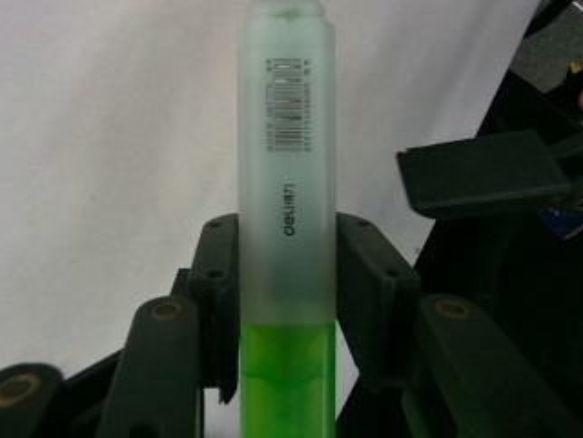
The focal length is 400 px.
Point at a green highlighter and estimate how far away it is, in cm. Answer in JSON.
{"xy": [286, 132], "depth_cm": 8.4}
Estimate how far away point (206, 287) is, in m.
0.069
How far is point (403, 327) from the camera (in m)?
0.069
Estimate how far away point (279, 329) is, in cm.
8.3
